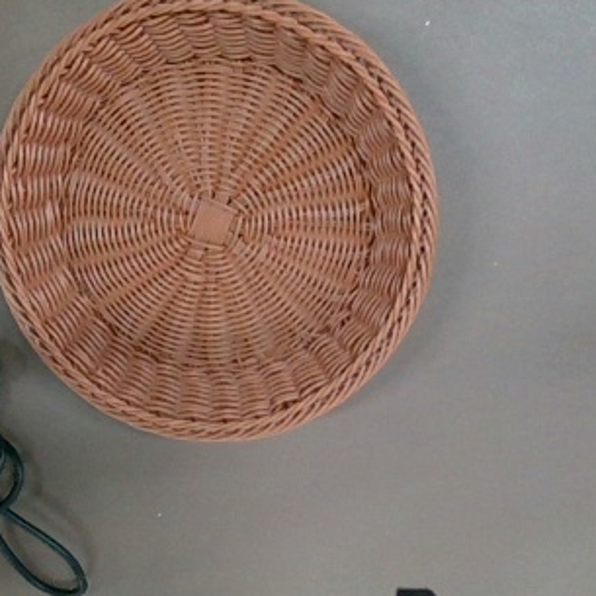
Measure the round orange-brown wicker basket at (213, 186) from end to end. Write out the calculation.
Real size ≈ 28.7 cm
Edge pixels: (55, 52), (374, 371)
Size in pixels = √((374 − 55)² + (371 − 52)²) = 451 px
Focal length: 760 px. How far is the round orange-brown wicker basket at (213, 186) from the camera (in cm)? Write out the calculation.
Depth = focal length × real size ÷ size in pixels = 760 × 28.7 ÷ 451 = 48.4 cm
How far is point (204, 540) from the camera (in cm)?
61.3
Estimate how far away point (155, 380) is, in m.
0.550
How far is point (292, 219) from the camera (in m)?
0.523
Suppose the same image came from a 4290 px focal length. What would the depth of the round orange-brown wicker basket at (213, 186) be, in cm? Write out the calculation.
Depth = focal length × real size ÷ size in pixels = 4290 × 28.7 ÷ 451 = 273.0 cm
